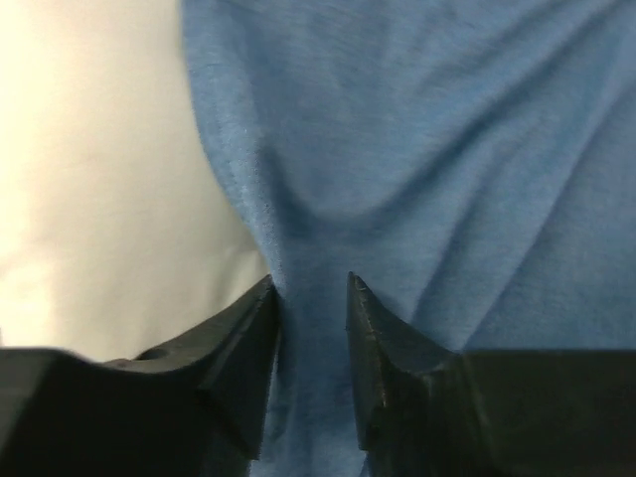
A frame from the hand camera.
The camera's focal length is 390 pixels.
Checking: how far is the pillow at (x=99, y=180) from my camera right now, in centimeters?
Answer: 13.0 centimeters.
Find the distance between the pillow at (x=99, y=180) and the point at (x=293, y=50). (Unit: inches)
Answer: 3.4 inches.
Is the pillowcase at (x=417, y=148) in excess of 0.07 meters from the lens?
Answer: Yes.
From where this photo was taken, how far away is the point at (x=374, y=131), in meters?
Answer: 0.160 meters.
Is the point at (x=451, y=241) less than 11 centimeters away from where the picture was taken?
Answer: No.
